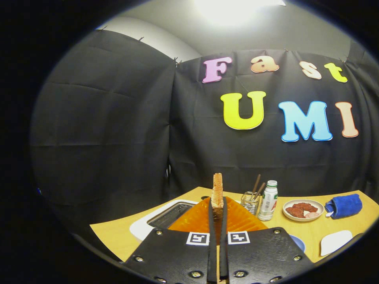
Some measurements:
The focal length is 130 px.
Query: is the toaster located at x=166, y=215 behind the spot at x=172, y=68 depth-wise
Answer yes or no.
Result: no
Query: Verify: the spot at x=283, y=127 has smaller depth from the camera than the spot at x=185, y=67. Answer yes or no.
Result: yes
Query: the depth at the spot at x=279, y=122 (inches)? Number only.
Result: 24.6
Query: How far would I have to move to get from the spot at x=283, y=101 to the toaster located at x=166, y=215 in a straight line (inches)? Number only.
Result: 35.4
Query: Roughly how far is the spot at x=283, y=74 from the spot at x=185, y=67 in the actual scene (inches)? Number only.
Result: 34.8
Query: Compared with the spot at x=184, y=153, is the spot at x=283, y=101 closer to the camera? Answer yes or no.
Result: yes
